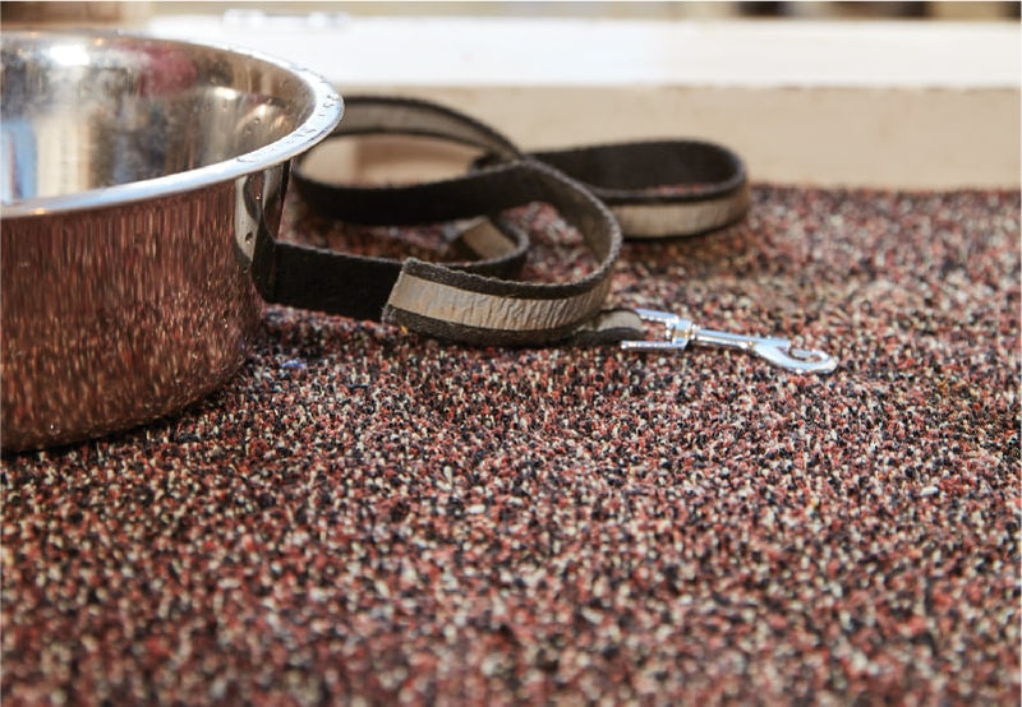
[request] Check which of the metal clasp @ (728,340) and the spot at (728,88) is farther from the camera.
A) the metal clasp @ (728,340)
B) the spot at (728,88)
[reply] B)
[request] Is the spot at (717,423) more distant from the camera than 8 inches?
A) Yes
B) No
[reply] A)
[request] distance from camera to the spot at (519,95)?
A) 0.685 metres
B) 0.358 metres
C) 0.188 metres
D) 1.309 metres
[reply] A)
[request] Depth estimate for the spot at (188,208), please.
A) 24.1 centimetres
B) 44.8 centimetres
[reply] B)
